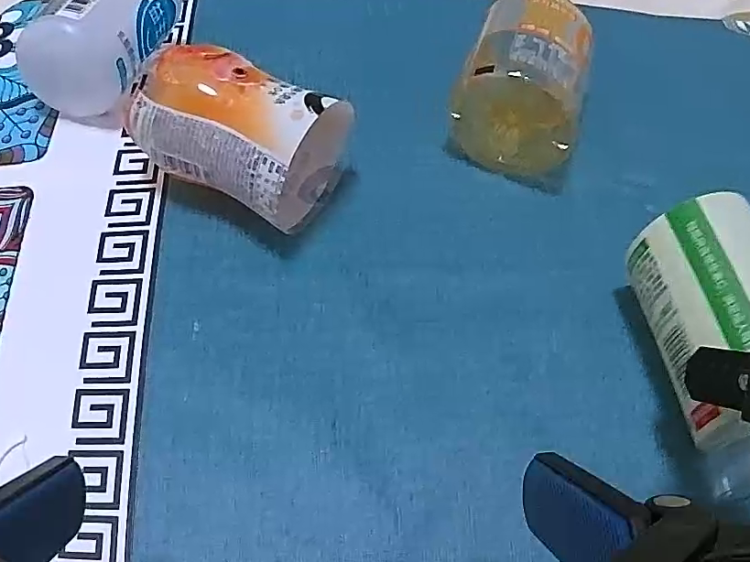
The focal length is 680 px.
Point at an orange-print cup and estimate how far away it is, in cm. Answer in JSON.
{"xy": [218, 123], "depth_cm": 25.7}
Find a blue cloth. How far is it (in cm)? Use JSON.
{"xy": [355, 387], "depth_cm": 25.8}
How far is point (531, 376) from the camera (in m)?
0.260
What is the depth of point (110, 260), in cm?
28.5
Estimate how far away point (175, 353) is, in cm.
26.4
